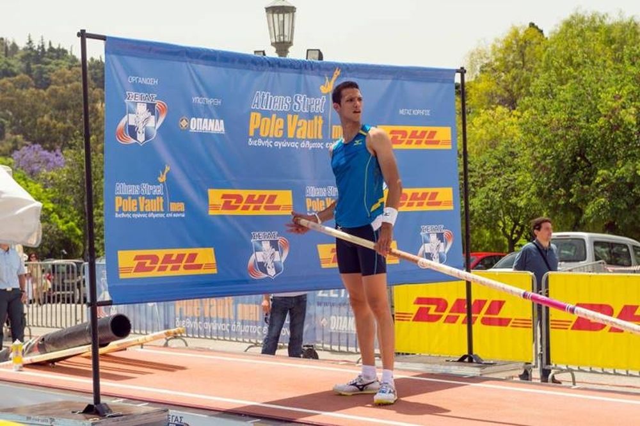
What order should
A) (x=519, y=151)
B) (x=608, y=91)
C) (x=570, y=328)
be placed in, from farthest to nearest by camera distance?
(x=519, y=151)
(x=608, y=91)
(x=570, y=328)

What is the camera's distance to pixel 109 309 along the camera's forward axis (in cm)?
1934

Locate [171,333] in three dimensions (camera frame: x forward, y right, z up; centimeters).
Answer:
(1027, -139, -113)

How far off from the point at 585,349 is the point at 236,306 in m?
7.30

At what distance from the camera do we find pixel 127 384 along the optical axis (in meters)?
9.12

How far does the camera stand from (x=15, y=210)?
966 cm

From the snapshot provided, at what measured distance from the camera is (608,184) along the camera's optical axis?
34188 mm

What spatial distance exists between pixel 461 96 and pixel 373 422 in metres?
4.17

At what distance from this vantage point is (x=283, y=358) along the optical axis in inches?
421

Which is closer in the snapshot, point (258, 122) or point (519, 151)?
point (258, 122)

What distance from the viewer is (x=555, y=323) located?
43.1 ft

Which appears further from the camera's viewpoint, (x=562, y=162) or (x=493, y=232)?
(x=493, y=232)

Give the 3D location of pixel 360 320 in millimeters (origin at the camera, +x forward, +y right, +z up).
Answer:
(8375, 310, -823)

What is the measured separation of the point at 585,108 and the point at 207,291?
1153 inches

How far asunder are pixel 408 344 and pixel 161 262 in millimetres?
6893

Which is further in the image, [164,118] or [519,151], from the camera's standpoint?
[519,151]

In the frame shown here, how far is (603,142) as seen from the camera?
3534cm

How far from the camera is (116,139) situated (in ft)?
26.2

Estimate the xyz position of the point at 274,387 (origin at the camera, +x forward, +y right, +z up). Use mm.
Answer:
(8758, -360, -1397)

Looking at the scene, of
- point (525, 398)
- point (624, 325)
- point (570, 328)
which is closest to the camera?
point (624, 325)

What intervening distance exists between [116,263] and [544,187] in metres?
30.2

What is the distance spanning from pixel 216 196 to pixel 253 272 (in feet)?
2.41

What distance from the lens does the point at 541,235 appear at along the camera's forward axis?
44.1 feet
